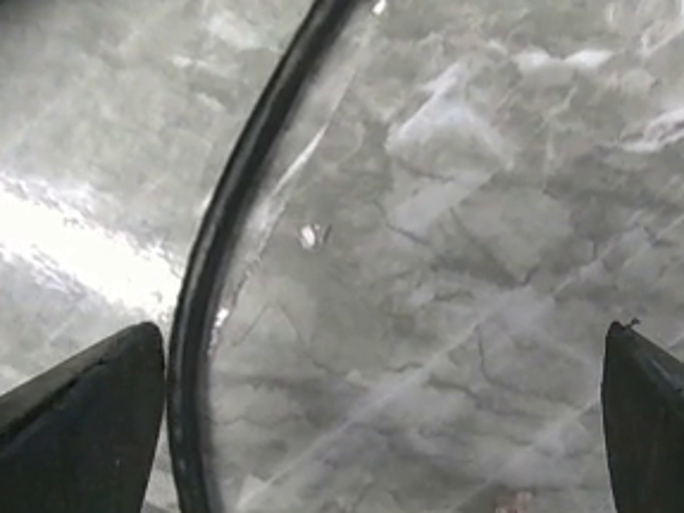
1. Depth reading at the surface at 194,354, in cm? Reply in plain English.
That's 19.4 cm.
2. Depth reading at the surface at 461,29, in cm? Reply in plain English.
That's 18.2 cm.
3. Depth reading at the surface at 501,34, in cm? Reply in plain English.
That's 18.2 cm.
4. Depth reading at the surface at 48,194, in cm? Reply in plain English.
That's 19.3 cm.
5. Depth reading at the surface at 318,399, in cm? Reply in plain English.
That's 19.7 cm.
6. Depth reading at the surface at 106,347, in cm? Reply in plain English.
That's 13.5 cm.
